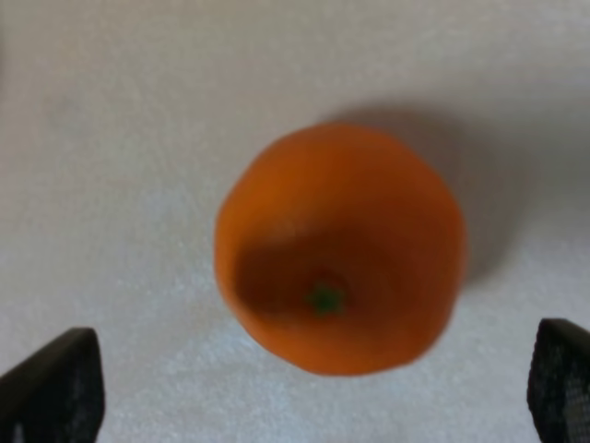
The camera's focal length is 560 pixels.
Q: Find out if pixel column 100, row 408 is farther than 0.059 m from the camera
Write 1 for yes and 0 for no.
A: 1
Q: Point to the fruit.
A: column 340, row 250
Q: Find the distance between pixel column 151, row 130 and the camera. Answer in a sentence.
A: Looking through the camera, pixel column 151, row 130 is about 0.196 m away.
